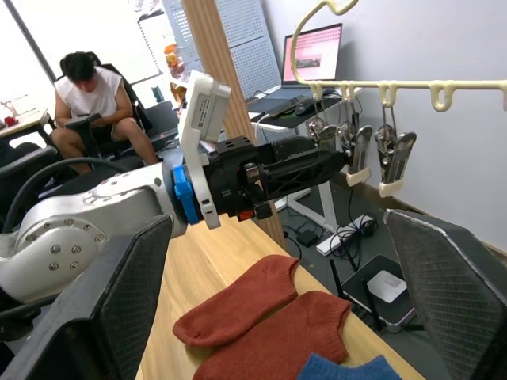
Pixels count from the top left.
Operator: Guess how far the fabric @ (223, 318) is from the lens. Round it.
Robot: 0.41 m
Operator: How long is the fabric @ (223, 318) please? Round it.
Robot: 0.18 m
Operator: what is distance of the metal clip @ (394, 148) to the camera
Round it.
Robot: 0.22 m
